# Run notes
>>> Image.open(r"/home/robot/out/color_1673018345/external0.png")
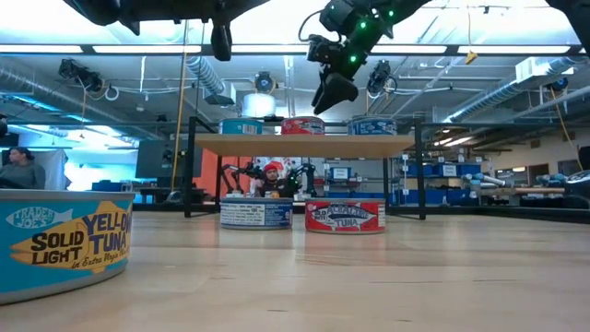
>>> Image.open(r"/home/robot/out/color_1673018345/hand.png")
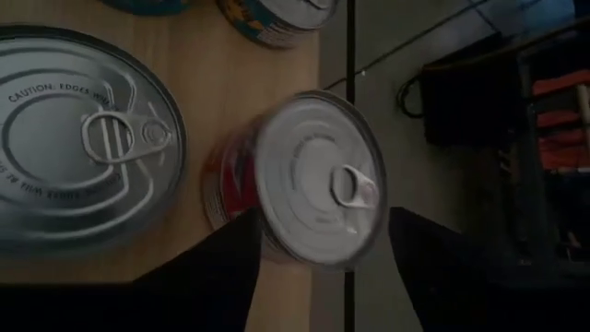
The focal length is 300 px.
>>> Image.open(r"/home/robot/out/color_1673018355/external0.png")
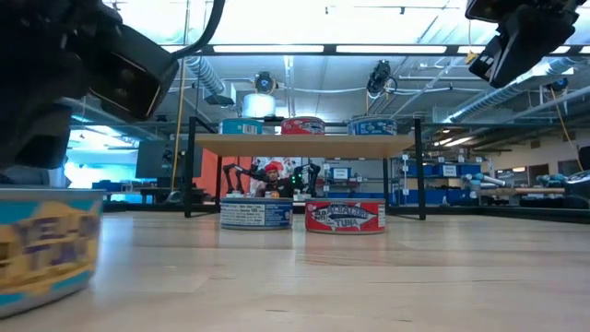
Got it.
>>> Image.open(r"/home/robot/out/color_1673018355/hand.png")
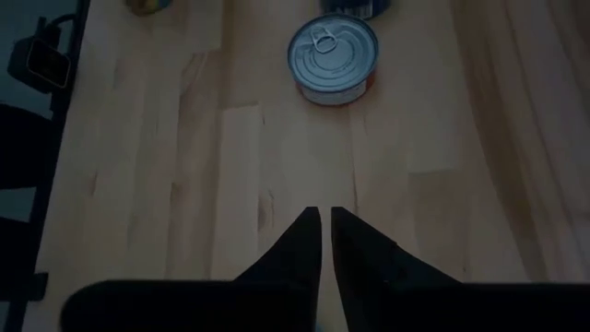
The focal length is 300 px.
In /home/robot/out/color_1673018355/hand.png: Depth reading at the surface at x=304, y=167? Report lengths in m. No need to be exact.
It's roughly 0.29 m from the lens.
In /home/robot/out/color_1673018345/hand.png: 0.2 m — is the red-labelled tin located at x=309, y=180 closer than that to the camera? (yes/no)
yes
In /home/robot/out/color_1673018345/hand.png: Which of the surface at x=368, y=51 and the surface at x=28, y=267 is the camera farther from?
I think the surface at x=368, y=51.
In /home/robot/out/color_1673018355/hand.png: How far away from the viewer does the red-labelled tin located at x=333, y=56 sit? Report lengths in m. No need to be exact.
Somewhere near 0.28 m.
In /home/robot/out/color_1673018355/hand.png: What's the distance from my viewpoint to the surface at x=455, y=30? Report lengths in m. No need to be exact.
I'd say 0.30 m.
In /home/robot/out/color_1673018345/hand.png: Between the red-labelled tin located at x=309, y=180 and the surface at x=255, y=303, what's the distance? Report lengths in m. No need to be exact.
I'd say 0.09 m.
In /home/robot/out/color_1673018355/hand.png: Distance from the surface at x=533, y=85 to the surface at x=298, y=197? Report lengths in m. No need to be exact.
Looks like 0.24 m.
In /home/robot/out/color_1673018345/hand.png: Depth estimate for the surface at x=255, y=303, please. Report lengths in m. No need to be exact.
About 0.18 m from the camera.
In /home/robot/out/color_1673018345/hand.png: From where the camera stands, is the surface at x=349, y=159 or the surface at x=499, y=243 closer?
The surface at x=349, y=159 is nearer.
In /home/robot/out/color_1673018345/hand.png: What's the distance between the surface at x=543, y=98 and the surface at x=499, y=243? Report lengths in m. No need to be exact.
Somewhere around 1.22 m.
